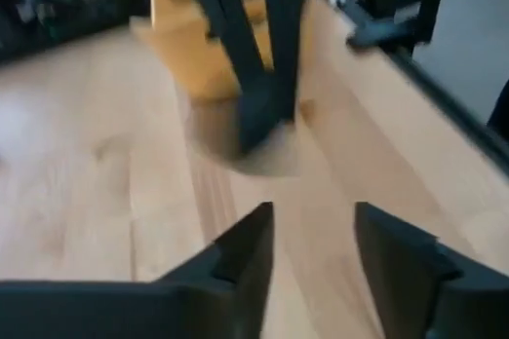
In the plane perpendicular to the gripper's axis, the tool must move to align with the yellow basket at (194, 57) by 8.1 centimetres to the left and 5.1 centimetres up.
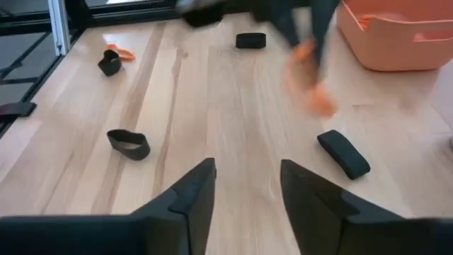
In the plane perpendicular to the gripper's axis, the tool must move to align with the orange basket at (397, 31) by 19.5 centimetres to the right and 6.9 centimetres up.
